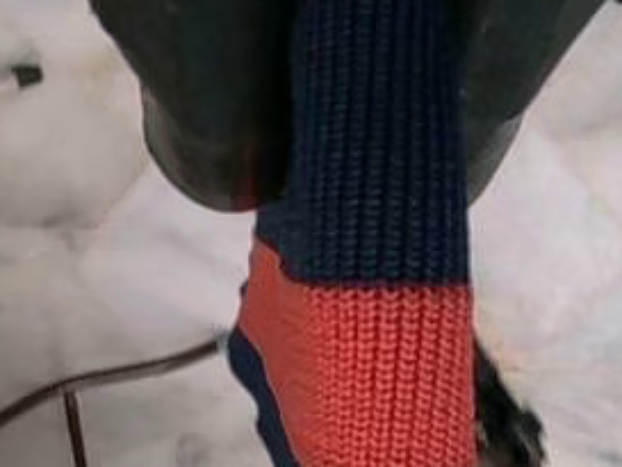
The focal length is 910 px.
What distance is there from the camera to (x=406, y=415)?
63mm

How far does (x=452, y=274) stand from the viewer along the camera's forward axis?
0.063m

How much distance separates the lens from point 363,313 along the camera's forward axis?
0.061m

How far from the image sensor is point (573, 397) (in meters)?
1.183

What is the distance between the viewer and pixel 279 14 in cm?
6.5

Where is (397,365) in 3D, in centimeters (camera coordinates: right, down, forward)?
(0.6, 0.9, 6.2)

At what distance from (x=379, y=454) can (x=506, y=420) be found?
30.2cm

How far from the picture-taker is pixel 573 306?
111.6 centimetres

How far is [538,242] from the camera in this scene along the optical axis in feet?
3.543

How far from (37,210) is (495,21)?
118.0 cm

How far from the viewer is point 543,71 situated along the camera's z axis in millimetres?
73

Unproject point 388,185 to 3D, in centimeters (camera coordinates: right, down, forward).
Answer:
(0.5, -0.3, 6.1)

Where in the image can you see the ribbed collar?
(374, 274)
